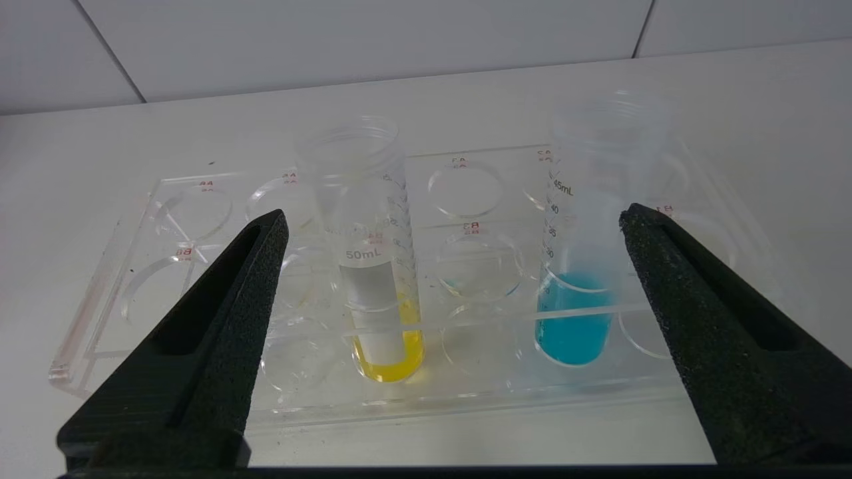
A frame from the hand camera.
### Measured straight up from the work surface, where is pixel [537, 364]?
Its height is 0.0 centimetres.

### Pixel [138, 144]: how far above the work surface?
It's 0.0 centimetres up.

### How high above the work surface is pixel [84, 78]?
It's 2.4 centimetres up.

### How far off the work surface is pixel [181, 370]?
It's 13.6 centimetres up.

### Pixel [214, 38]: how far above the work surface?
It's 4.6 centimetres up.

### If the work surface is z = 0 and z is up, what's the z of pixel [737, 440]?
It's 12.1 centimetres up.

